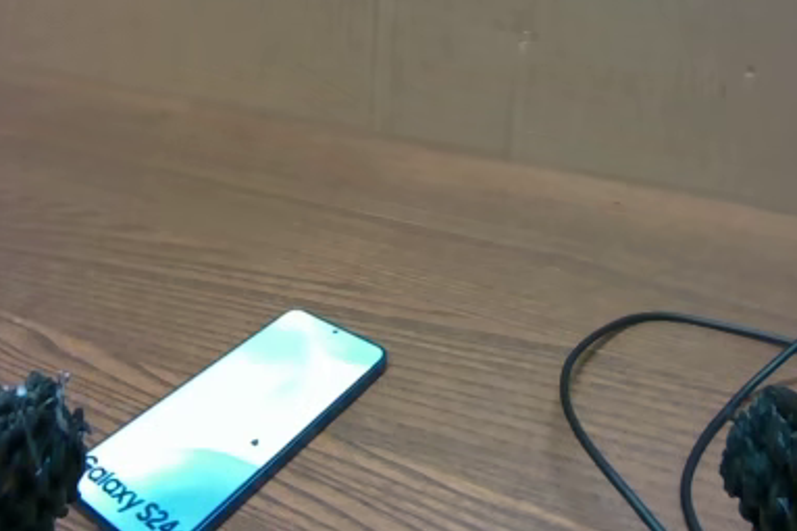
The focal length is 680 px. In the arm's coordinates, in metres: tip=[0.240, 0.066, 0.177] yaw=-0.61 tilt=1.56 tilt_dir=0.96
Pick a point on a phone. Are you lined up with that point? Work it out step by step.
Phone: pixel (173, 471)
Where the gripper would land if it went straight down: below the picture
Error right in the picture ≈ -0.104 m
Error up in the picture ≈ 0.146 m
Picture right, in the arm's axes = (cos(yaw), sin(yaw)) = (cos(-0.61), sin(-0.61)) = (0.820, -0.573)
Picture up, in the arm's axes = (-sin(yaw), cos(yaw)) = (0.573, 0.820)
Move = error right × picture right + error up × picture up = -0.104 × (0.820, -0.573) + 0.146 × (0.573, 0.820) = (-0.002, 0.179) m
Goal = tip + move = (0.240, 0.066) + (-0.002, 0.179) = (0.238, 0.245) m
Length of the move = √((-0.002)² + 0.179²) = 0.179 m
Lined up (within 0.02 m)? 0.179 ≥ 0.02, so no
